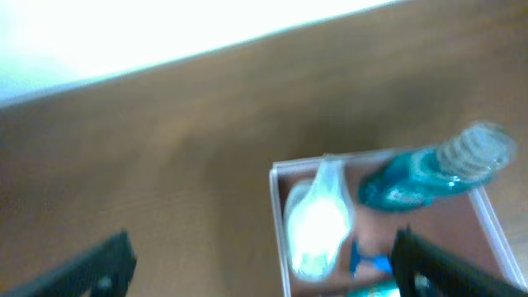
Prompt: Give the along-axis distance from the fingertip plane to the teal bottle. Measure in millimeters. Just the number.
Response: 109

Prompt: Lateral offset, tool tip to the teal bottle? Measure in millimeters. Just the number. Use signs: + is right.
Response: 133

